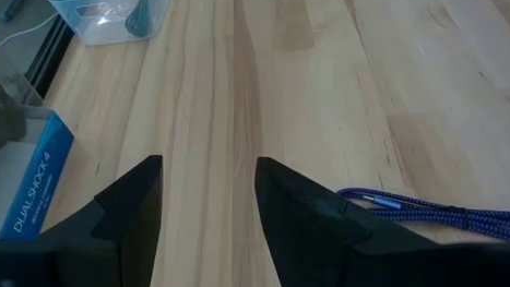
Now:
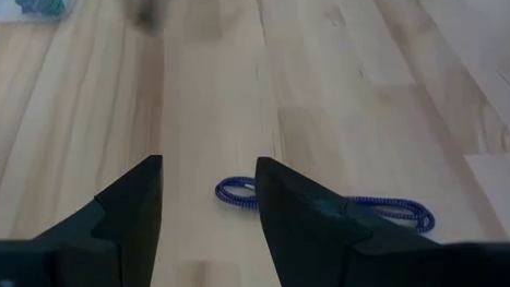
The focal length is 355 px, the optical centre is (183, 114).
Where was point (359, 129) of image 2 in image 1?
[488, 135]
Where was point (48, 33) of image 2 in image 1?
[140, 51]
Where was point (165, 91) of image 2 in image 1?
[262, 102]
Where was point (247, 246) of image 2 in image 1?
hidden
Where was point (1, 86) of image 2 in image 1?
[103, 104]
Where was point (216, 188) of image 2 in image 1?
hidden
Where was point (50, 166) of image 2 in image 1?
hidden
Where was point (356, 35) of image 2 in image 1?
[469, 34]
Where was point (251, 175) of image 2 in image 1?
[366, 186]
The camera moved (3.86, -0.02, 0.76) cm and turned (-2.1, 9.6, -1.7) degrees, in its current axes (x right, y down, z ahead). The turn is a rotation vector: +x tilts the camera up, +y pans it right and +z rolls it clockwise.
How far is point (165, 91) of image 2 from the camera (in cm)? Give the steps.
Match in image 1: (262, 102)
Lens distortion: small
With the camera's turn undone = (262, 102) rotated by (2.1, -9.6, 1.7) degrees = (202, 91)
Disparity in x = 202 - 165 = 37 px
Pixels from centre = 202 - 183 = 19 px
Depth = (focal length * move right - pixels from centre * move ahead) / disparity = (355 * 3.86 - 19 * 0.76) / 37 = (1370.3 - 14.44) / 37 = 1355.86 / 37 = 36.6 cm
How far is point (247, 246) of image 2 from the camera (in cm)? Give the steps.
Match in image 1: hidden, so can't triangulate
Depth by eye ~ 25.9 cm
